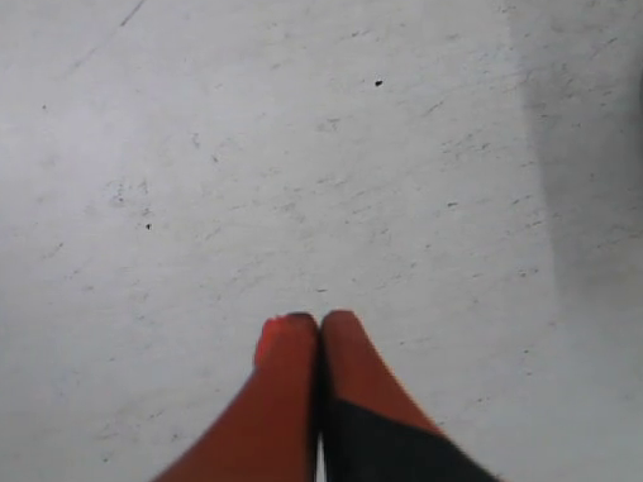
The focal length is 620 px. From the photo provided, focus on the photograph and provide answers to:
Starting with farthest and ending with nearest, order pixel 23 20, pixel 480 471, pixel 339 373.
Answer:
pixel 23 20, pixel 339 373, pixel 480 471

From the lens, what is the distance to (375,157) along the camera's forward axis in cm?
22.0

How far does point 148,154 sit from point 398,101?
94 millimetres

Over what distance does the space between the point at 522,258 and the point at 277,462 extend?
0.173m

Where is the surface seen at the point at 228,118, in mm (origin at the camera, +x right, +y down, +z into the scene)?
(-34, -44, 222)

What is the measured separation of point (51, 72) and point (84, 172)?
0.038 metres

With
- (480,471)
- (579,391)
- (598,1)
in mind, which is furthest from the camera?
(579,391)

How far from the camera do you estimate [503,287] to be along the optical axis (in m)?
0.230

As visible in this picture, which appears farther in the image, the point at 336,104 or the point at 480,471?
the point at 336,104

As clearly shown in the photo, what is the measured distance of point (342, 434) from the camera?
0.259 feet

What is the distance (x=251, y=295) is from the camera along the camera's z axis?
243 mm

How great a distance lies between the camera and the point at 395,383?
91 millimetres

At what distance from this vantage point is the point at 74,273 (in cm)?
24.9

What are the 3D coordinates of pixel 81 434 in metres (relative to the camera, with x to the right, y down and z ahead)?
(-0.102, 0.082, 0.273)

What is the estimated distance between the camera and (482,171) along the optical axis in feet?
0.714

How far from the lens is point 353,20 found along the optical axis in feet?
0.677

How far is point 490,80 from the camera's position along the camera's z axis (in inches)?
8.17

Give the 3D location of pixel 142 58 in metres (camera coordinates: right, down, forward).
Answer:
(-0.064, -0.065, 0.218)

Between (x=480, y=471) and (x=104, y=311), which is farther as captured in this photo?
(x=104, y=311)

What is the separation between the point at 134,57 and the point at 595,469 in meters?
0.231

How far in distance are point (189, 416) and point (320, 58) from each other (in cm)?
15.5

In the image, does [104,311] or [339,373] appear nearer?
[339,373]
